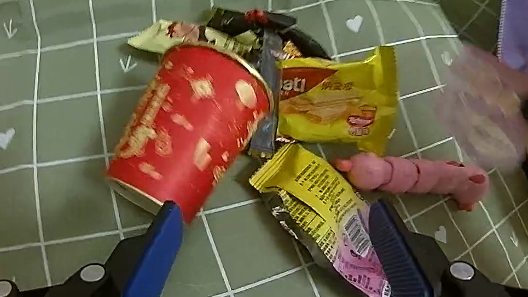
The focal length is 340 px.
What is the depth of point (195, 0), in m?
0.248
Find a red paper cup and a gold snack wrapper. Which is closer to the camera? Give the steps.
Red paper cup: pixel (206, 102), depth: about 16.0 cm
Gold snack wrapper: pixel (163, 35), depth: about 22.2 cm
Compare the depths: 16.0 < 22.2
Closer to the camera: red paper cup
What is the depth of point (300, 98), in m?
0.228
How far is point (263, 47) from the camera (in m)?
0.212
